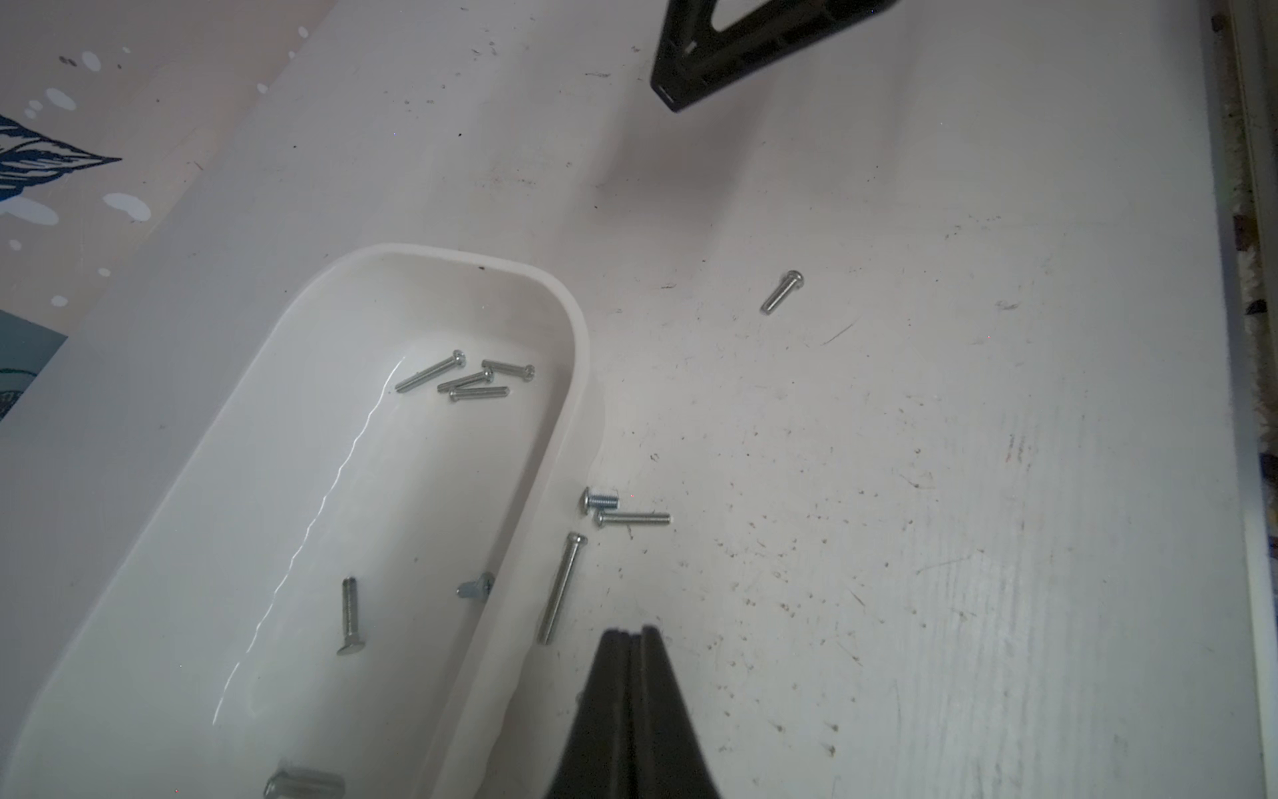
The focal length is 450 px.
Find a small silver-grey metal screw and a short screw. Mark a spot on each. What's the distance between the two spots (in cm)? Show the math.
Small silver-grey metal screw: at (792, 281), depth ≈ 23.4 cm
Short screw: at (481, 375), depth ≈ 25.0 cm
Gap in the image plane ≈ 17.4 cm
Depth gap = 25.0 − 23.4 = 1.6 cm
Total distance = √(gap in the image plane² + depth gap²) = √(17.4² + 1.6²) = 17.5 cm
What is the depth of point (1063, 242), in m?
0.210
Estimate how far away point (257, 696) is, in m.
0.212
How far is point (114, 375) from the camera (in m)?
0.342
